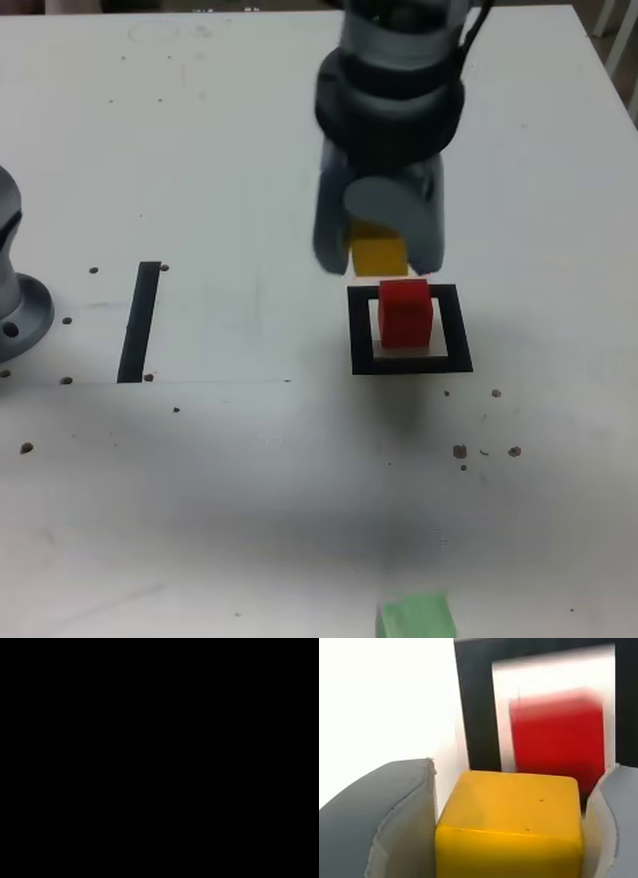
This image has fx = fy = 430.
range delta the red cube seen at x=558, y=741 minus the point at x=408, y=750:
-44 millimetres.
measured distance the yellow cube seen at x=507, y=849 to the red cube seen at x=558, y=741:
92 millimetres.
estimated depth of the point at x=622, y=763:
240 millimetres.
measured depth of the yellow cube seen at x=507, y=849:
116 millimetres.
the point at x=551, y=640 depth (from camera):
224 millimetres.
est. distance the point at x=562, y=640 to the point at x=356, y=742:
124 millimetres.
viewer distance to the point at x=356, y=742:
242 millimetres.
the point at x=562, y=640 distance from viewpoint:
224 millimetres.
